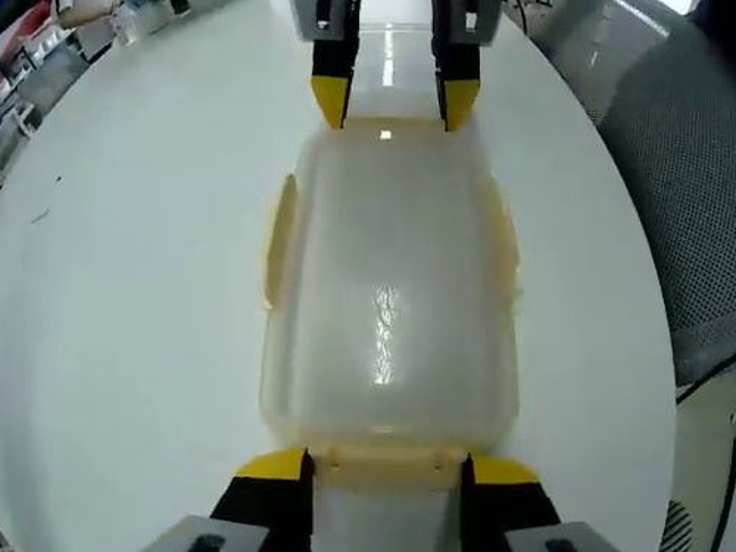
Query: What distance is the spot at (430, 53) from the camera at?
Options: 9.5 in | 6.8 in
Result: 9.5 in
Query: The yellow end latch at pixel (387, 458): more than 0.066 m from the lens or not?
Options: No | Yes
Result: Yes
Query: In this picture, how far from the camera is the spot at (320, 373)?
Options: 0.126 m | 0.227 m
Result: 0.126 m
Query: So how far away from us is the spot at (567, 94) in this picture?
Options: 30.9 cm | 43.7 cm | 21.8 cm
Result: 21.8 cm
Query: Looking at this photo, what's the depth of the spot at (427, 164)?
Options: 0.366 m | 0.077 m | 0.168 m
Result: 0.168 m
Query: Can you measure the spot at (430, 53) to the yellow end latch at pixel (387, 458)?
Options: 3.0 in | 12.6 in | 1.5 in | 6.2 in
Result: 12.6 in
